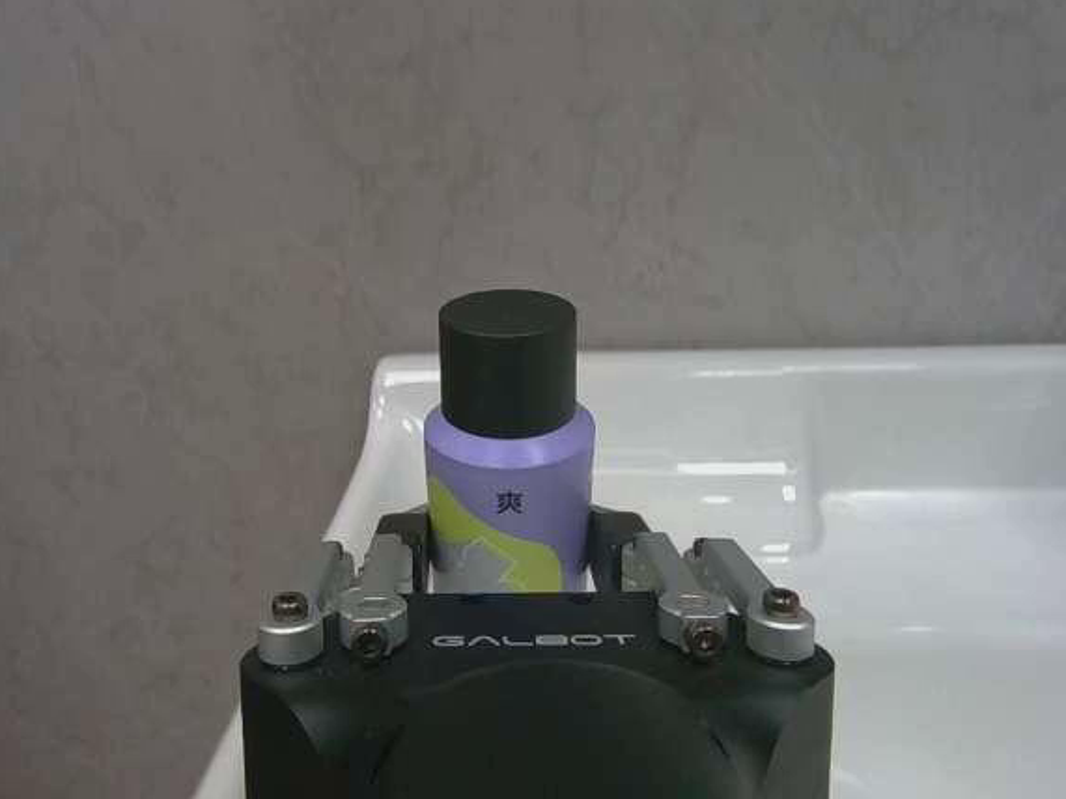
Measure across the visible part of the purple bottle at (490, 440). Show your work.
True span ≈ 4.4 cm
Edges: (426, 440), (592, 440)
Apparent span = 592 - 426 = 166 px
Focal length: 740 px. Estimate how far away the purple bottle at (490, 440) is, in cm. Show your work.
Depth = focal length × true span / apparent span = 740 × 4.4 / 166 = 19.6 cm
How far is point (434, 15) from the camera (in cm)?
33.9
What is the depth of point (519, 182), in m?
0.36
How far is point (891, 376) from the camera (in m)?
0.36
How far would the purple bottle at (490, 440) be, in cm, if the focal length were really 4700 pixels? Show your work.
Depth = focal length × true span / apparent span = 4700 × 4.4 / 166 = 124.6 cm
